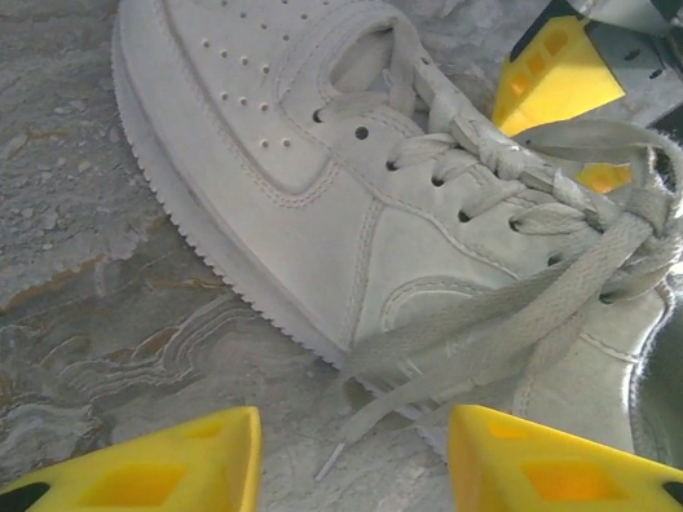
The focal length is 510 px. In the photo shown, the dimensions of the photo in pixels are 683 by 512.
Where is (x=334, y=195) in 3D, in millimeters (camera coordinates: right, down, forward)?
(-2, -18, 149)

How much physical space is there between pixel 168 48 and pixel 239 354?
0.350 ft

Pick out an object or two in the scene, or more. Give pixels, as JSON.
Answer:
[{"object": "laces", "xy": [536, 309]}]

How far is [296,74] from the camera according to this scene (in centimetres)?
14.4

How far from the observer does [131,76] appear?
0.537 ft

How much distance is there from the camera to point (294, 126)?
145 millimetres

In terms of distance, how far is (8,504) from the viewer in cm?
6.2

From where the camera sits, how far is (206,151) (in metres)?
0.155

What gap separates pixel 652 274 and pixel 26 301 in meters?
0.185

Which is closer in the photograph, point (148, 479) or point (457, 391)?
point (148, 479)

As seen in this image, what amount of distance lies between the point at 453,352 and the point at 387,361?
0.021 metres

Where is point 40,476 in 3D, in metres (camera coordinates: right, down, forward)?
(-0.040, 0.029, 0.068)

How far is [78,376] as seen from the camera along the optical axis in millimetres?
170

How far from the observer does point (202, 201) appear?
164 mm

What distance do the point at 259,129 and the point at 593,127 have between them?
94 millimetres

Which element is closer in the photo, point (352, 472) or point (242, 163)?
point (242, 163)

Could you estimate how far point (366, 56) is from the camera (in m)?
0.146

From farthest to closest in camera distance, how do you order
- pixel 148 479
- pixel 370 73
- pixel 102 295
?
pixel 102 295 > pixel 370 73 > pixel 148 479
